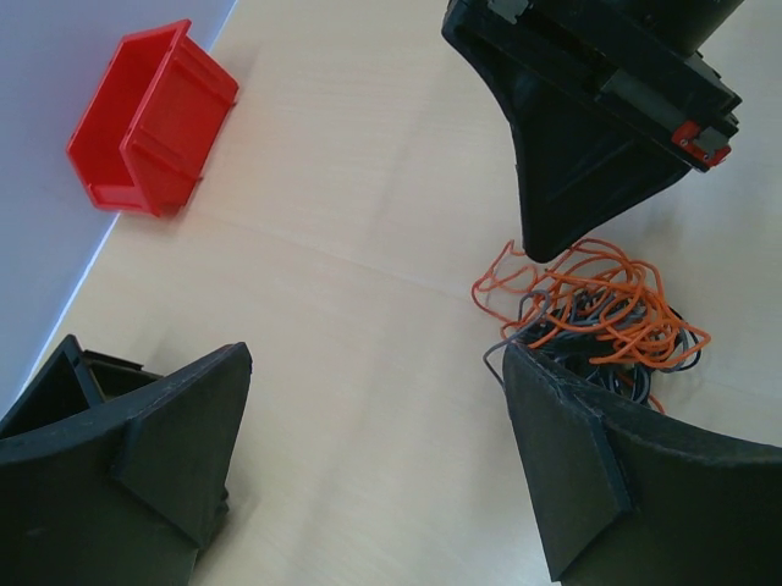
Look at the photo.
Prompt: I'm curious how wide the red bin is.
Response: About 135 mm.

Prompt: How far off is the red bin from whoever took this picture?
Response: I'd estimate 417 mm.

